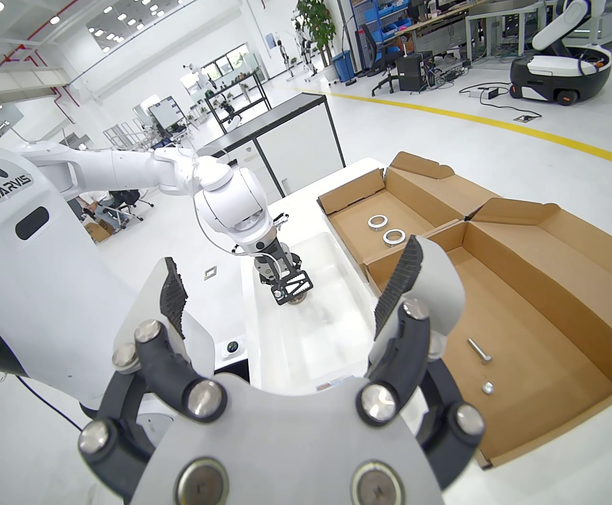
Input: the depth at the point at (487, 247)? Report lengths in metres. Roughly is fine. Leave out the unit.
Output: 0.40
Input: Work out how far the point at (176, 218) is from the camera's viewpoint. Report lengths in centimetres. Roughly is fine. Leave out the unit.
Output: 325
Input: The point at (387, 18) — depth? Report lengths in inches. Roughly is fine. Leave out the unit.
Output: 151
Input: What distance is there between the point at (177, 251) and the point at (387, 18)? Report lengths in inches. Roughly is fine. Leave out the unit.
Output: 207
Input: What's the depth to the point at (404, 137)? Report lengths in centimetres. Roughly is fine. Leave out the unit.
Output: 232
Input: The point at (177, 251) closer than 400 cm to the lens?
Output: Yes.
